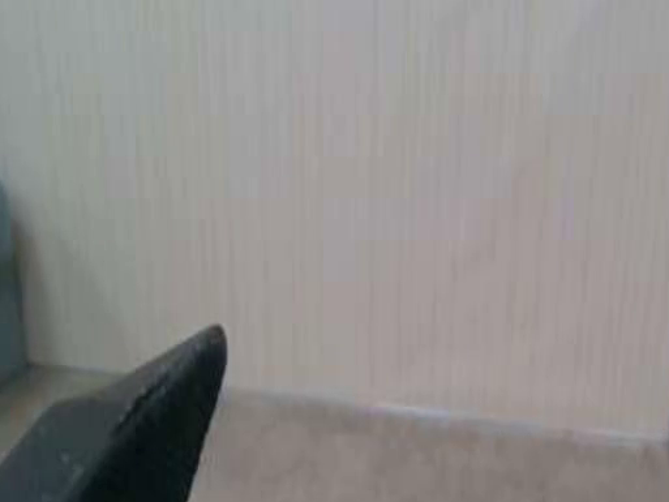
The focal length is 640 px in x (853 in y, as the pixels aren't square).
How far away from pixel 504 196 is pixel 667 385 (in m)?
0.397

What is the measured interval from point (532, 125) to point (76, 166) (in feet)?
2.744

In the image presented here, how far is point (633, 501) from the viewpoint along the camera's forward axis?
944 mm

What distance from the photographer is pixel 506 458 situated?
1058 millimetres

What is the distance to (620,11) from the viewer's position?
0.942m

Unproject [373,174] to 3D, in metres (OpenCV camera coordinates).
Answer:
(0.072, -0.099, 1.120)

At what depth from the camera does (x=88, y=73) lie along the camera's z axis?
4.043ft

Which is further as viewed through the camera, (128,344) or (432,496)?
(128,344)

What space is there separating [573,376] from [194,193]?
73.6cm

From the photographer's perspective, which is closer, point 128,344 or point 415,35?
point 415,35

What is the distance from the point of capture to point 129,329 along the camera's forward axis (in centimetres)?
133.8

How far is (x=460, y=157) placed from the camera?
3.502ft

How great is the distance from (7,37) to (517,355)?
3.285ft

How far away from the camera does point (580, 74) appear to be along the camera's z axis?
0.981m

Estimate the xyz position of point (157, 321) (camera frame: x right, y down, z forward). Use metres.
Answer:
(-0.340, 0.107, 1.316)

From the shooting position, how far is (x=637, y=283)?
1.024m

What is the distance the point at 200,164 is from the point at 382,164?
0.335 m

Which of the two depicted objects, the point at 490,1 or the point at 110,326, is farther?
the point at 110,326

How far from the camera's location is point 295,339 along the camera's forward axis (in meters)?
1.240

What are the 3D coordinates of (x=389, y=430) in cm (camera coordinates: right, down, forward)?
(10.2, 24.8, 114.7)

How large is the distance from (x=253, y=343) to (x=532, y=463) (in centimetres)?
56.1
